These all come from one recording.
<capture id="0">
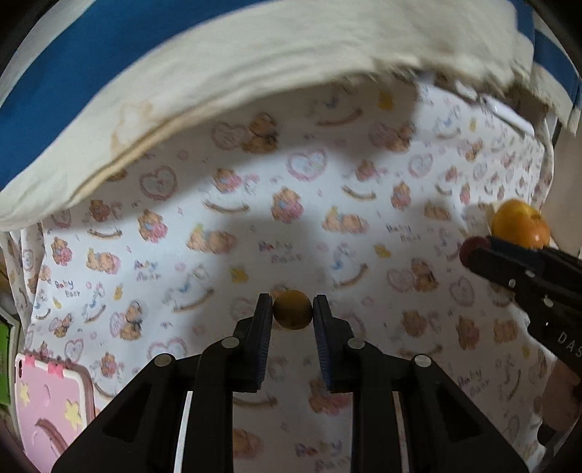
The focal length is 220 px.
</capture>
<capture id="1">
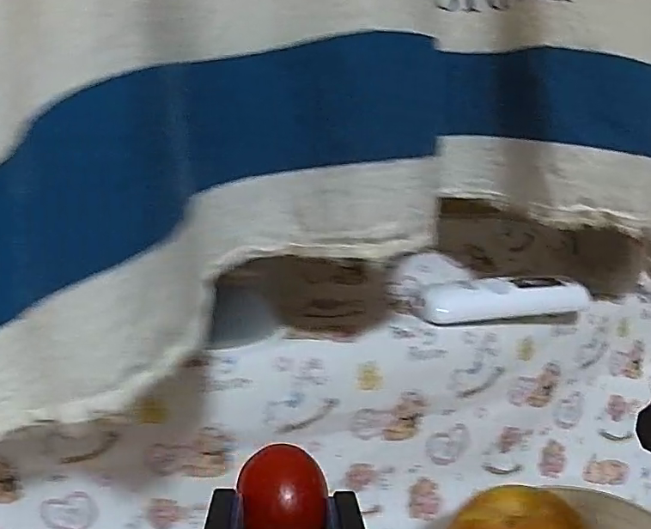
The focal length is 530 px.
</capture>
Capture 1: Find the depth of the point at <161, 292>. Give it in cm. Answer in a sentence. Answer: It's about 18.0 centimetres away.
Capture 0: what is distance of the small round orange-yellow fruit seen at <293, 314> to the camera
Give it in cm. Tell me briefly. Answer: Roughly 11.2 centimetres from the viewpoint.
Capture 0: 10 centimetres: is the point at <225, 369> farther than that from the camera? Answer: no
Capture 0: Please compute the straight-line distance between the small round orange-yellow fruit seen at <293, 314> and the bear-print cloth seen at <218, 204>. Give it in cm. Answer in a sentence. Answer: The distance is about 12.6 centimetres.
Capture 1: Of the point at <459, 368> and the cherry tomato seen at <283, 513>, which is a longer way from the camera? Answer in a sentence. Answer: The point at <459, 368> is farther.
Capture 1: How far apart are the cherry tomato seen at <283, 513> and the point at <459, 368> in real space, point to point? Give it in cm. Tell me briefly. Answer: Somewhere around 26.2 centimetres.
